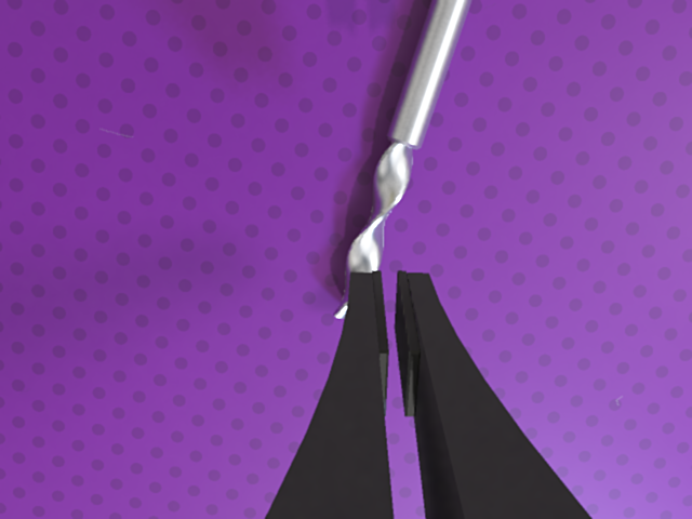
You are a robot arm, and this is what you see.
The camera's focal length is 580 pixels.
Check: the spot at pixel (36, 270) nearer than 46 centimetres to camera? yep
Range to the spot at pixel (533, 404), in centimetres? That's 20.2 centimetres.
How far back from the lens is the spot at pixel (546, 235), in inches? Around 7.5 inches.
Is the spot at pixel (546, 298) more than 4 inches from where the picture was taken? yep
